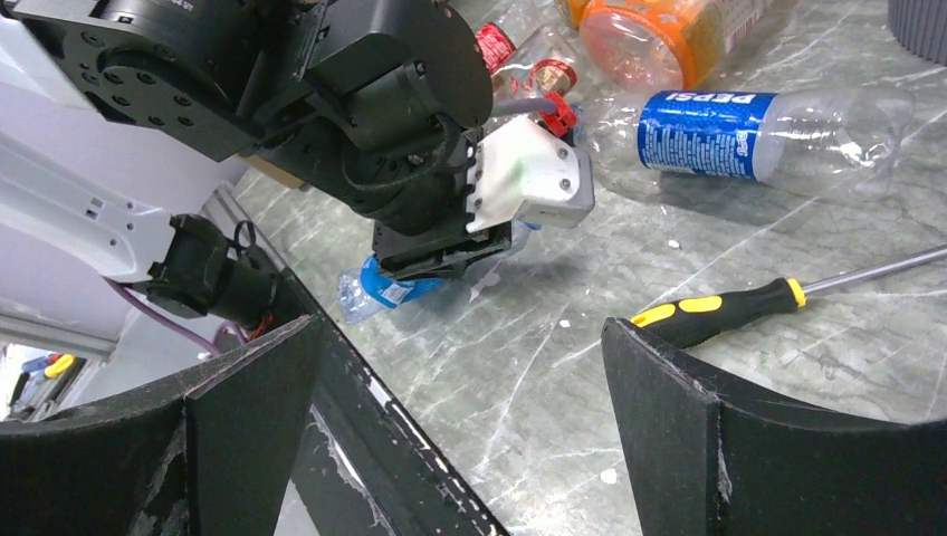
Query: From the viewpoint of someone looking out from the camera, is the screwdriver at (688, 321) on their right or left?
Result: Right
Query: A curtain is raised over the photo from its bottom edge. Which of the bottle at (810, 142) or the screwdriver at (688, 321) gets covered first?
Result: The screwdriver
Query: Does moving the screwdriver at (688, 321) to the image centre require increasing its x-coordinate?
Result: No
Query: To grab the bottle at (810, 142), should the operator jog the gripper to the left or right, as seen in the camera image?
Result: Right
